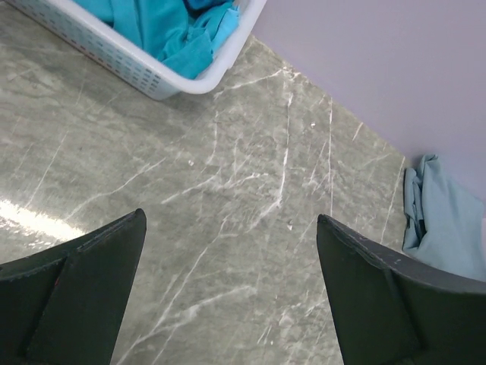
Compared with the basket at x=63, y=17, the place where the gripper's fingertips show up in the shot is lower.
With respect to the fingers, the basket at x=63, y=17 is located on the left.
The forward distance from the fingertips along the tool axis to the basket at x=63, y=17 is 21.2cm.
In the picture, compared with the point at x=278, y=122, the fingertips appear lower.
